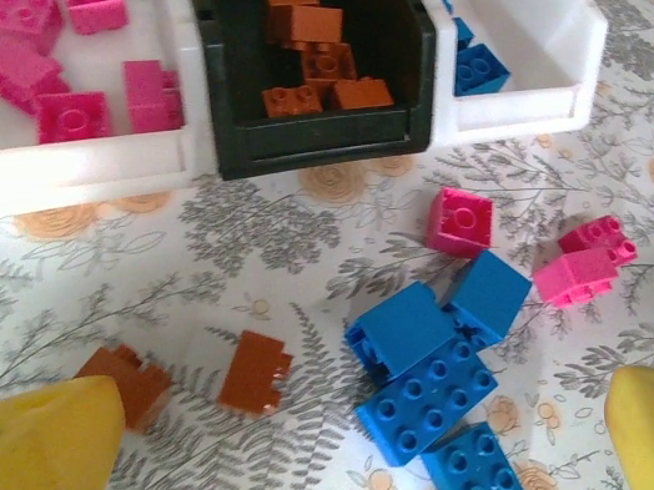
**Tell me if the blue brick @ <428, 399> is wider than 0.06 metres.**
Nope.

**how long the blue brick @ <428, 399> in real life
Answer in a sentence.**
A ruler laid along the blue brick @ <428, 399> would read about 0.064 metres.

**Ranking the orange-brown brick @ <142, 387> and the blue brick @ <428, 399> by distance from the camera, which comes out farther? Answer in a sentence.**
Between the blue brick @ <428, 399> and the orange-brown brick @ <142, 387>, the one that lies farther from the camera is the blue brick.

